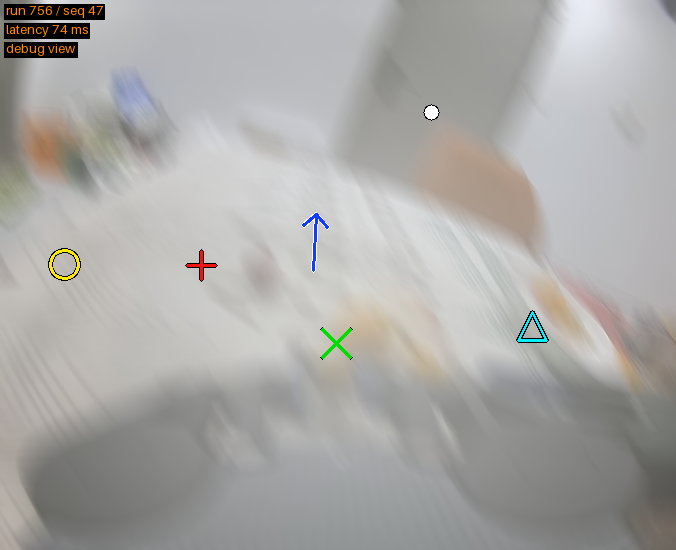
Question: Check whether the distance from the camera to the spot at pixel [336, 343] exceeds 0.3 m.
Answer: Nope.

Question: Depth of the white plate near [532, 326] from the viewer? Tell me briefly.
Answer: Around 0.277 m.

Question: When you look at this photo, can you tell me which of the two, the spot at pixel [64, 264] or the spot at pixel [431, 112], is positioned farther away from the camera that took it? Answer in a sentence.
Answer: The spot at pixel [431, 112] is more distant.

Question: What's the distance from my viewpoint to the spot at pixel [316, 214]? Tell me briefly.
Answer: Depth: 0.350 m.

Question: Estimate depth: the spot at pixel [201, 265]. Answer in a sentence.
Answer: Its depth is about 0.221 m.

